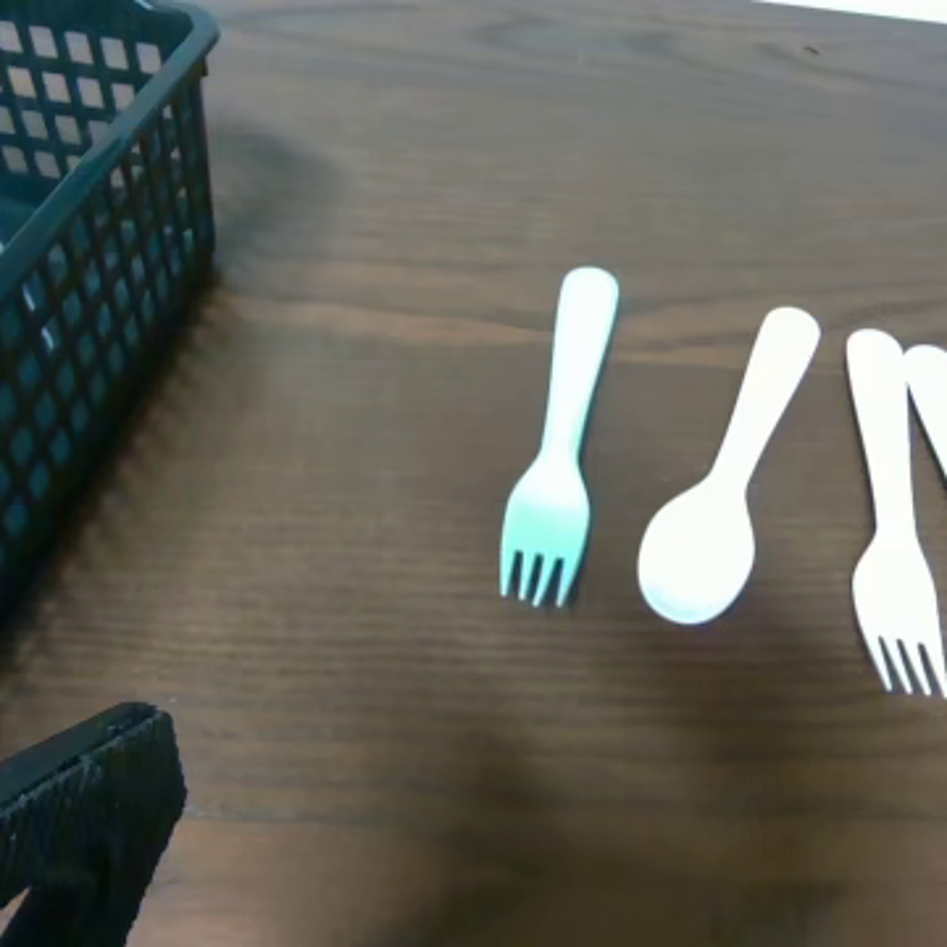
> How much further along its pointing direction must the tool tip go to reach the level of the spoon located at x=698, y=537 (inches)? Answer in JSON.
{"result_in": 6.4}
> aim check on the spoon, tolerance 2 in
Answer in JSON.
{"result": false}
